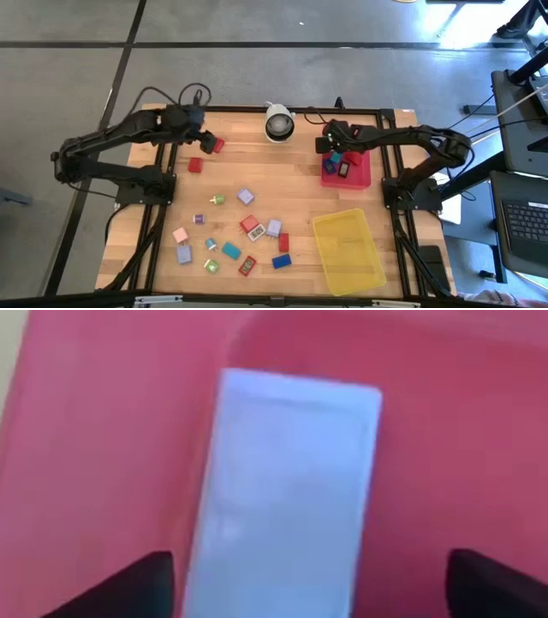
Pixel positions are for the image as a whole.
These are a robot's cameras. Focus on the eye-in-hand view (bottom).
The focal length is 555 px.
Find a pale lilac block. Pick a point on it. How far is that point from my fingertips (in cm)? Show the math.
Where the fingertips would meet: at (317, 574), depth ≈ 10.9 cm
Pale lilac block: at (285, 525), depth ≈ 11.6 cm
Forward = object depth - fingertip depth = 11.6 - 10.9 = 0.7 cm
Right of the fingertips ≈ -0.6 cm
Down from the fingertips ≈ -0.9 cm
Distance = sqrt(forward^2 + right^2 + down^2) = sqrt(0.7^2 + (-0.6)^2 + (-0.9)^2) = 1.3 cm
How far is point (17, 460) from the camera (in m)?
0.146
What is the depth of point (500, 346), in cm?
12.8
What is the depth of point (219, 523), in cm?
11.7
